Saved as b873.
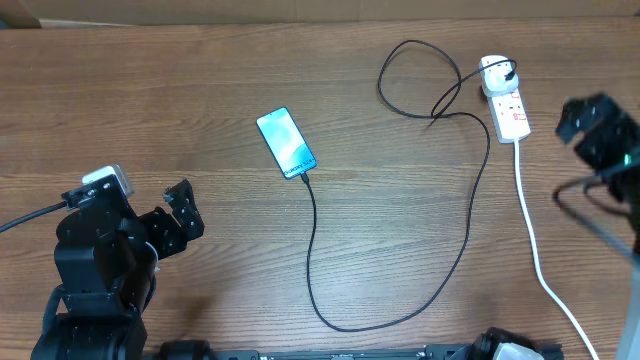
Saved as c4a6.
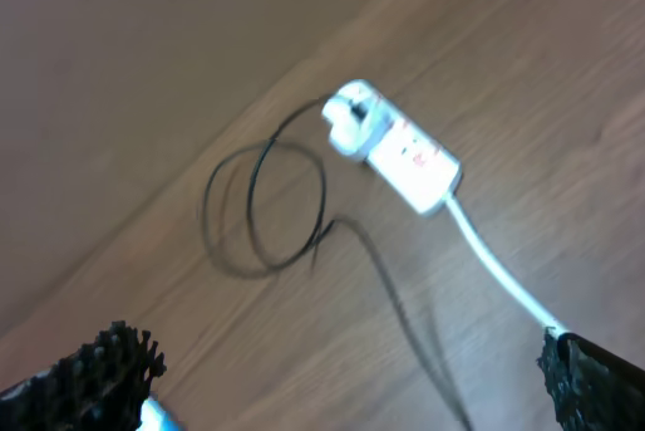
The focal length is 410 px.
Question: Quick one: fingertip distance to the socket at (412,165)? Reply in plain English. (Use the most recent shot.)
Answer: From the end effector fingertips to the socket at (412,165) it is 38.2 centimetres.

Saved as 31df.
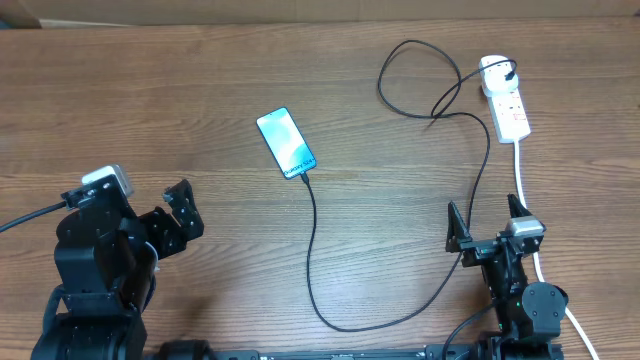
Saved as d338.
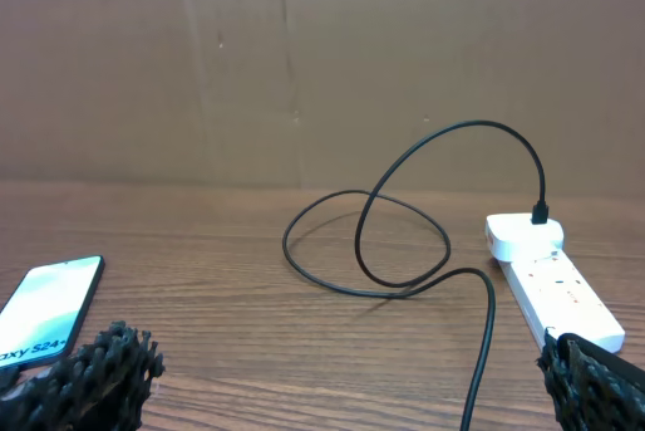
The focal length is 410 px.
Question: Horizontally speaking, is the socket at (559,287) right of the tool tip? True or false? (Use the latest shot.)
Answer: True.

